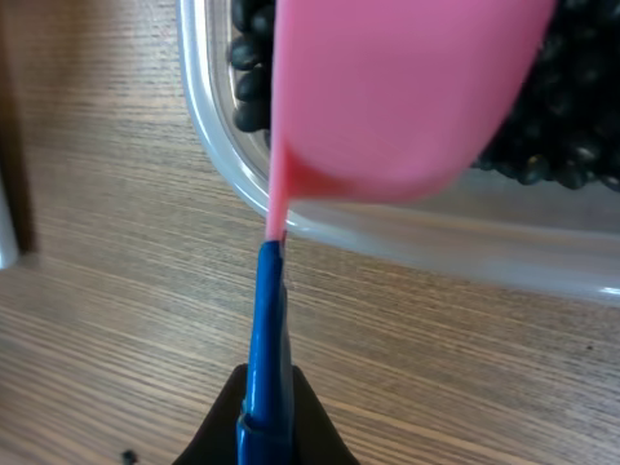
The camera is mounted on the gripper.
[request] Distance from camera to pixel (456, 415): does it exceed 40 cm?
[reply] No
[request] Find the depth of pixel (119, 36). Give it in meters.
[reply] 0.179
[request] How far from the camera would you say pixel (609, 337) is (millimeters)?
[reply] 150
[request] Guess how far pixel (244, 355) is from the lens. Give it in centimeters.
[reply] 20.5
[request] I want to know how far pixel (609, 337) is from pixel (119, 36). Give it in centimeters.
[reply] 22.4
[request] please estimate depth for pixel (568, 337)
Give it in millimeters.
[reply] 154
